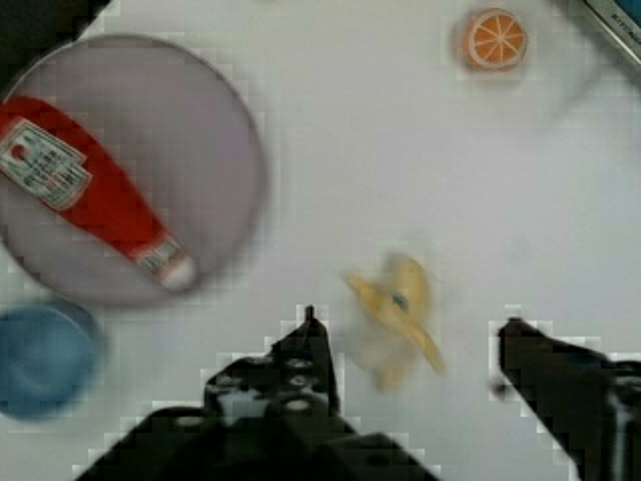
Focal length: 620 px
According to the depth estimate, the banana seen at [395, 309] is 58.2 centimeters from the camera.
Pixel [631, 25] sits 58.3 centimeters from the camera.
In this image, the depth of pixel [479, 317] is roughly 58.5 centimeters.
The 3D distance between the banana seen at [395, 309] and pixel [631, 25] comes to 34.3 centimeters.
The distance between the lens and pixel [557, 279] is 58.9 centimeters.
